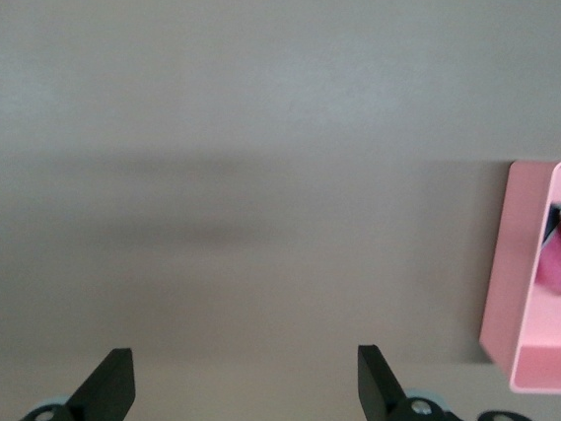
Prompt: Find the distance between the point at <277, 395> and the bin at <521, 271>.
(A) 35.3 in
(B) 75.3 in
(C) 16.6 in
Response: (C) 16.6 in

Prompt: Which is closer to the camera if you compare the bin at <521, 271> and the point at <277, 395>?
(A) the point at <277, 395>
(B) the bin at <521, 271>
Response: (B) the bin at <521, 271>

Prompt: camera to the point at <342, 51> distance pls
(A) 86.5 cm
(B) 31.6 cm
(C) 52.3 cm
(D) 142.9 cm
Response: (C) 52.3 cm

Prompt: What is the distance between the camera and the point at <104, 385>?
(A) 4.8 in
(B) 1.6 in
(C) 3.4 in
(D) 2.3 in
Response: (A) 4.8 in

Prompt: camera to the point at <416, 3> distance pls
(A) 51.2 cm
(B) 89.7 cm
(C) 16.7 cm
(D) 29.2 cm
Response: (A) 51.2 cm

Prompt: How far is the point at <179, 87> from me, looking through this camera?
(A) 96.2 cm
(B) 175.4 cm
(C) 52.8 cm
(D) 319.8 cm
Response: (C) 52.8 cm

